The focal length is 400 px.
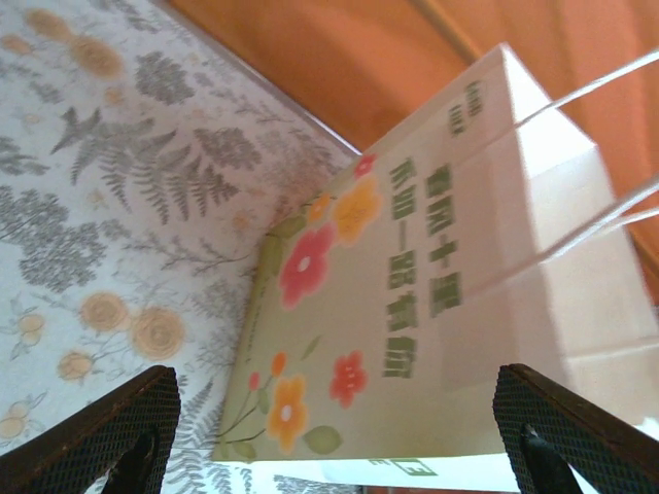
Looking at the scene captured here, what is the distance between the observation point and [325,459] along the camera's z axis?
0.200 m

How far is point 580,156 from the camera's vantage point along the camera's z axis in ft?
0.889

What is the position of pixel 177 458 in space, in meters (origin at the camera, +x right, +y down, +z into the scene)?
(-0.107, 0.150, 0.280)

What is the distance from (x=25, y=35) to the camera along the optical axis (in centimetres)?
32.0

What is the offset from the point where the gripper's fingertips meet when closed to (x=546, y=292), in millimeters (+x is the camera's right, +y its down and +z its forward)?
(73, -17, 42)

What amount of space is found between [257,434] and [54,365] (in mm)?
138

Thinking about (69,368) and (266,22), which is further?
(266,22)

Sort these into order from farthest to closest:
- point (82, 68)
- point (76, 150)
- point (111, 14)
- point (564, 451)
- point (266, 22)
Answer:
point (266, 22), point (111, 14), point (82, 68), point (76, 150), point (564, 451)

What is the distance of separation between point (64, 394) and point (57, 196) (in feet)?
0.462

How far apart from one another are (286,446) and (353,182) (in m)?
0.178

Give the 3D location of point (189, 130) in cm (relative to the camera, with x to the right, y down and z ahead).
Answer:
(-13.7, -11.3, 39.1)

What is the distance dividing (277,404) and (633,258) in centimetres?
22.7

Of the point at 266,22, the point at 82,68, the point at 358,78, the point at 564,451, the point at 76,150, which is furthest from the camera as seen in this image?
the point at 358,78

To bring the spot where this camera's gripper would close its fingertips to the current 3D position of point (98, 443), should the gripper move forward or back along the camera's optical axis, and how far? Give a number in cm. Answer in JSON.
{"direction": "back", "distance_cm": 3.0}

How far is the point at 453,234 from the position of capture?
190 millimetres

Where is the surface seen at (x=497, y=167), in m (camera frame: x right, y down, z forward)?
(0.076, -0.036, 0.182)

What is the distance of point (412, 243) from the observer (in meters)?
0.214

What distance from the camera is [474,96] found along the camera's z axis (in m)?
0.219

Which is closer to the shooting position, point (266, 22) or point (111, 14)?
point (111, 14)

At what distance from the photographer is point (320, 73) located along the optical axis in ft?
1.662

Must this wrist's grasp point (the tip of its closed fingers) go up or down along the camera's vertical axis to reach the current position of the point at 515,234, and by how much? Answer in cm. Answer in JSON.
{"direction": "up", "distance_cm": 3.8}

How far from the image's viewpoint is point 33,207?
0.917 feet

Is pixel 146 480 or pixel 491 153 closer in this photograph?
pixel 146 480

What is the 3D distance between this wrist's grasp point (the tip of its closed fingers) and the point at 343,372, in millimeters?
124

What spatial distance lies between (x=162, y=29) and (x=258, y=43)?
0.116m

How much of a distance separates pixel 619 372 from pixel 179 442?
0.280 metres

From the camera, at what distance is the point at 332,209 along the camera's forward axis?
0.988 ft
